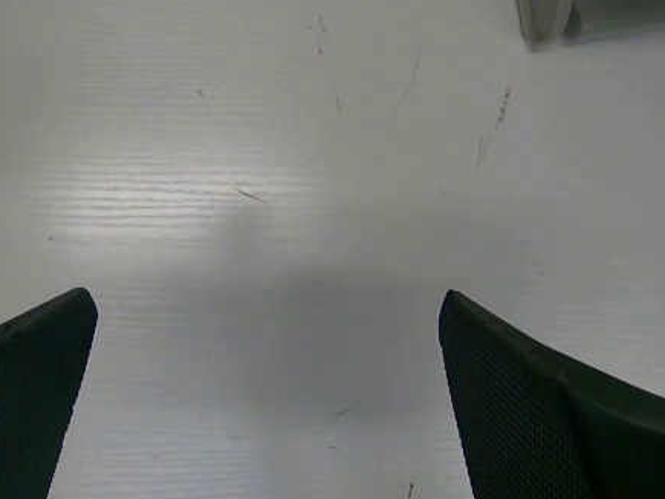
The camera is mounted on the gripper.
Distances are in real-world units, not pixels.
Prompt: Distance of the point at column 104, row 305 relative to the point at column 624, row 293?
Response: approximately 28.6 centimeters

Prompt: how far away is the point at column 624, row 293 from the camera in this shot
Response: approximately 34.9 centimeters

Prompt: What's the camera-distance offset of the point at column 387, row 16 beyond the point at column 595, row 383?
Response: approximately 23.2 centimeters

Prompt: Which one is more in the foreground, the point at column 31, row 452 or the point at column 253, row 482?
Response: the point at column 31, row 452

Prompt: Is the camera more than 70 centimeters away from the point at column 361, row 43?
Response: no

